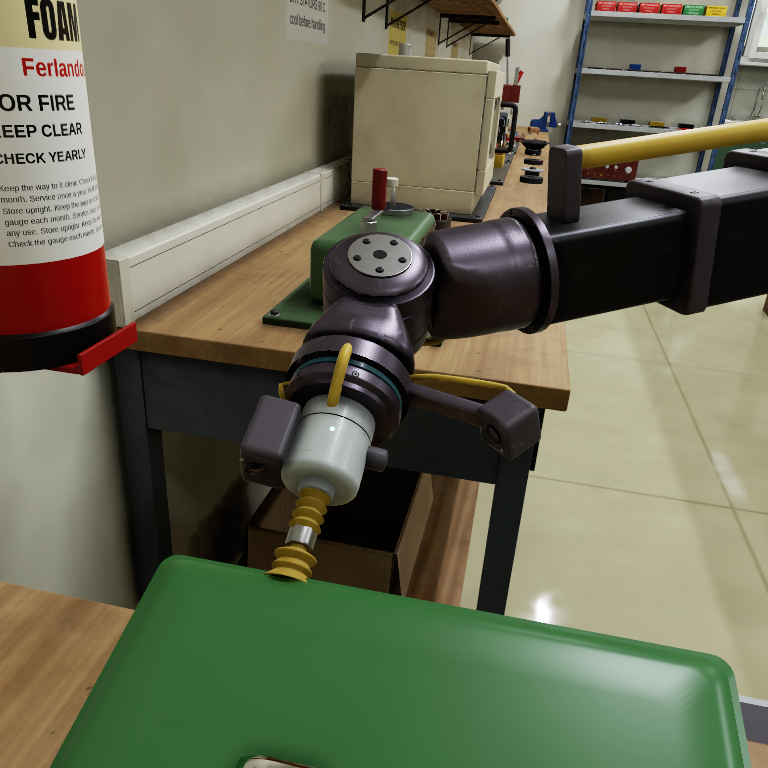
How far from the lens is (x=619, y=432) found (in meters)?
2.539

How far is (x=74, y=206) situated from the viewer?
0.568 metres

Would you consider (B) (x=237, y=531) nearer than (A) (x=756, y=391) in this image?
Yes

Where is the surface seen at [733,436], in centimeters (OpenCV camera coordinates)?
(131.8, 19.8, 256.4)

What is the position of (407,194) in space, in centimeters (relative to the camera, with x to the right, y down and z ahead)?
(5.9, -47.3, 169.6)

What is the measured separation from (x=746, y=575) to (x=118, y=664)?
6.375 feet

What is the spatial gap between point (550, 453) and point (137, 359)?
1.724m

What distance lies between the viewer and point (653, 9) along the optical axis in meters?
4.363

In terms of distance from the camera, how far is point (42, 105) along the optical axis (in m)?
0.522

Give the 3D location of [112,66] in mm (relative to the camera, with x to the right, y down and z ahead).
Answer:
(-345, -404, 865)

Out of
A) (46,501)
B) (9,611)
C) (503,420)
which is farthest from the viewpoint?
(46,501)

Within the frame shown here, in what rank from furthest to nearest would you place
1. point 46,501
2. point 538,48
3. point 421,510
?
point 538,48, point 421,510, point 46,501

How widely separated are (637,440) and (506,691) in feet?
7.880

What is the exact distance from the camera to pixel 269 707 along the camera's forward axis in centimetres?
25.4

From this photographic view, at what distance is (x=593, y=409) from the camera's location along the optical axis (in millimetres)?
2705

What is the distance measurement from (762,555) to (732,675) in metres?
1.925

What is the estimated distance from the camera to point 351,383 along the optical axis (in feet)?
1.134

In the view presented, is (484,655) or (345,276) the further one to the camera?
(345,276)

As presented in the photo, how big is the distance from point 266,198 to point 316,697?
118.5 centimetres

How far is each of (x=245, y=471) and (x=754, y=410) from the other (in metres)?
2.914

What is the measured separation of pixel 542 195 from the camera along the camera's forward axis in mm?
2121

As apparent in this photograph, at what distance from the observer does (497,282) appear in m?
0.409

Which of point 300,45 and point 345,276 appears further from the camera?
point 300,45
